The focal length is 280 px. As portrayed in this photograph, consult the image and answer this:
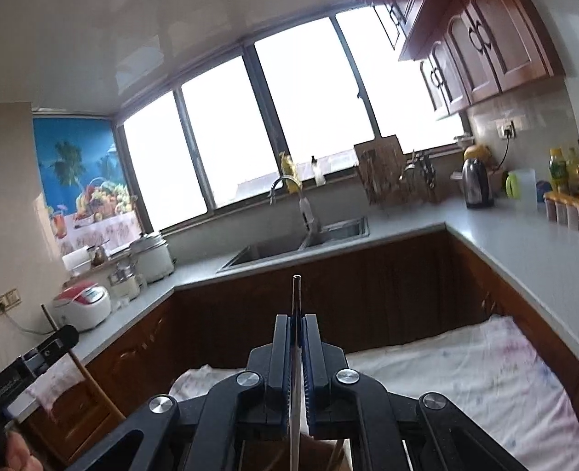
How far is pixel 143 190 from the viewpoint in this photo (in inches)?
88.45

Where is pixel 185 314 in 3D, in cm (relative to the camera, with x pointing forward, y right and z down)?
(151.1, -60.0, 45.0)

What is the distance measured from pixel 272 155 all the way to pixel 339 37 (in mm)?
1012

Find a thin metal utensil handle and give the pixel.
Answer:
(296, 388)

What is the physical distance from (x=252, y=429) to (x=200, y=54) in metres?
2.35

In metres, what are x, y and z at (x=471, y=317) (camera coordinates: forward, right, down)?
(0.907, 0.712, 0.314)

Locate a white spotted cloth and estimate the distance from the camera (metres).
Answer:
(493,385), 0.327 metres

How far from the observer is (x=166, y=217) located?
88.84 inches

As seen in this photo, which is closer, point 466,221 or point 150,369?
point 466,221

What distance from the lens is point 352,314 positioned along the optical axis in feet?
4.27

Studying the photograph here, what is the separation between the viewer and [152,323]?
4.121ft

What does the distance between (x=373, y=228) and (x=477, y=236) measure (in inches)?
23.04

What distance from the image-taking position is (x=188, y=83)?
1.95 m

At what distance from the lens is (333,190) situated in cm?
175.3

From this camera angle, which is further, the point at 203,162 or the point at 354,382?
the point at 203,162

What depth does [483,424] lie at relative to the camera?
0.888ft

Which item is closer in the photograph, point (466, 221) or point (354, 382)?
point (354, 382)

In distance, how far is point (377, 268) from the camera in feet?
4.00

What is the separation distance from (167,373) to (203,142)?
1.64 metres
